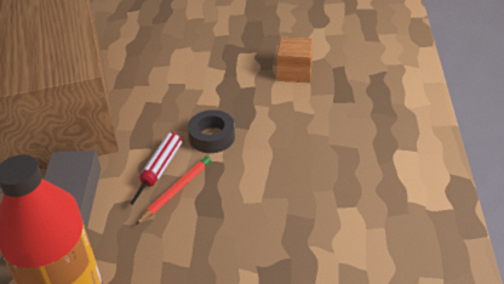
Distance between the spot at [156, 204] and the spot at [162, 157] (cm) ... 6.0 centimetres
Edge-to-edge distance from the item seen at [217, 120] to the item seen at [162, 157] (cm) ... 1.0 centimetres
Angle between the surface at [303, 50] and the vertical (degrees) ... 88 deg
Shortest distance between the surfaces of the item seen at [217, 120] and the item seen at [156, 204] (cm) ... 1.1 centimetres
